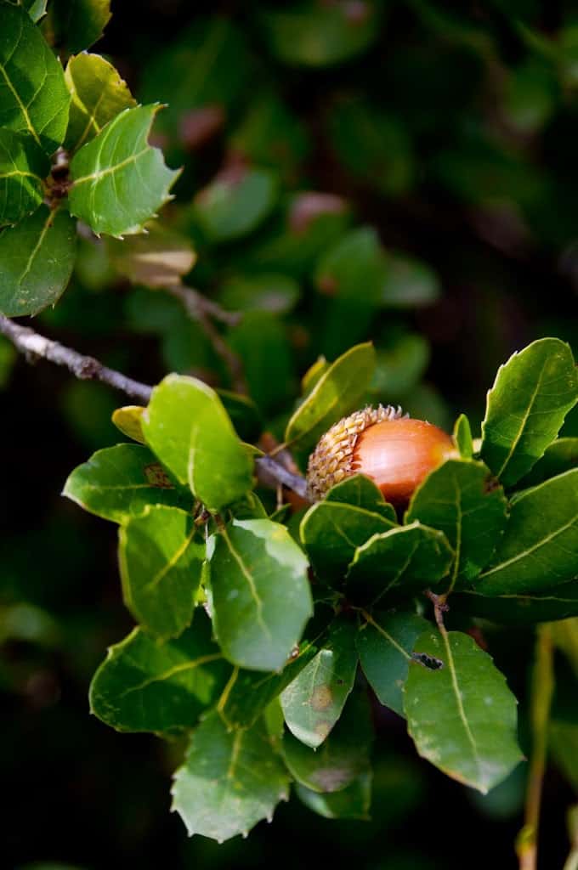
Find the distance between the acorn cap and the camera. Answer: 249 millimeters.
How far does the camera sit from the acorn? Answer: 241 millimeters from the camera.
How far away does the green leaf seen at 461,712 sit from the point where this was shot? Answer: Roughly 213 millimeters from the viewpoint.
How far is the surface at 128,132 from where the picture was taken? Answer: Close to 231 millimeters.
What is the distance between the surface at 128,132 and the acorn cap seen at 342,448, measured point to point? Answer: 65 millimeters or so.
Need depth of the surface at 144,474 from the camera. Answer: That's 231 millimeters.
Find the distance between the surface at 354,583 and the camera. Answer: 227 millimeters, roughly.
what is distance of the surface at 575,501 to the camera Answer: Looks like 224 millimeters.
